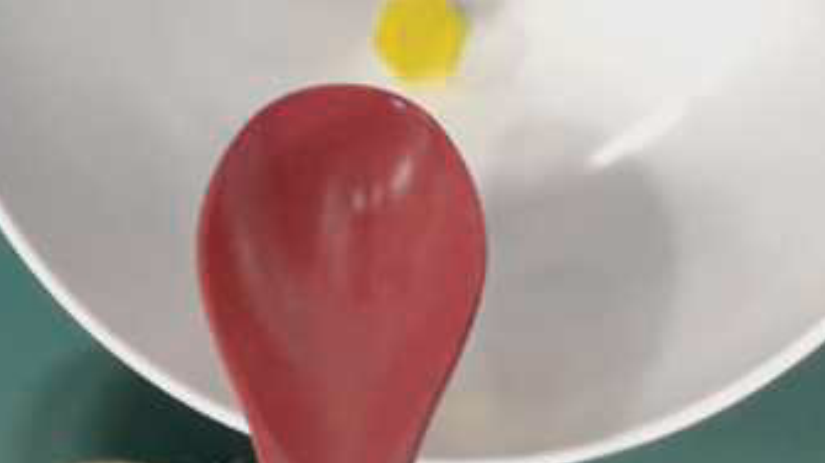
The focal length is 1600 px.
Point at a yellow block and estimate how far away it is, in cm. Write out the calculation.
Location: (417, 28)
Edge pixels: (375, 35), (466, 35)
Apparent size = 466 - 375 = 91 px
Physical size ~ 1.4 cm
Distance = focal length * physical size / apparent size = 1600 * 1.4 / 91 = 24.6 cm
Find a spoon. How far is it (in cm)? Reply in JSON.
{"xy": [338, 333], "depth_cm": 16.7}
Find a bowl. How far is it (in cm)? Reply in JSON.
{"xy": [811, 284], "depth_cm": 20.9}
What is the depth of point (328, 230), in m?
0.176
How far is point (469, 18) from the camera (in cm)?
25.0
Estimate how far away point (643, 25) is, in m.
0.243
